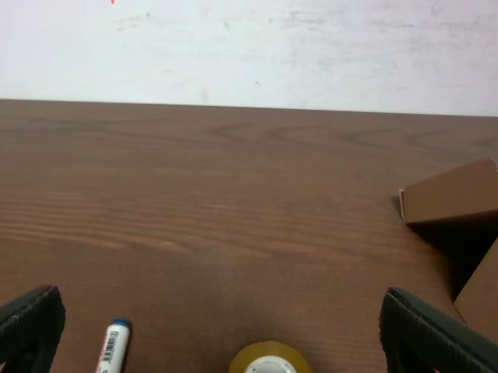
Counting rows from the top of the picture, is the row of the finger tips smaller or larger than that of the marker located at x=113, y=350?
The row number is smaller for the finger tips.

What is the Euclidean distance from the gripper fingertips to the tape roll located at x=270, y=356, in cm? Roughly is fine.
About 14 centimeters.

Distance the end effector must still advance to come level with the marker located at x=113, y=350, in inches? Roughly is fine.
About 3 inches along the axis.

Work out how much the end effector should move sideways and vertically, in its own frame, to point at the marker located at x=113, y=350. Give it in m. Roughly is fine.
Move 0.07 meters left and 0.12 meters down.

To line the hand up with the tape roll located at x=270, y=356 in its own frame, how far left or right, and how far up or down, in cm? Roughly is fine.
It's 4 centimeters right and 12 centimeters down.

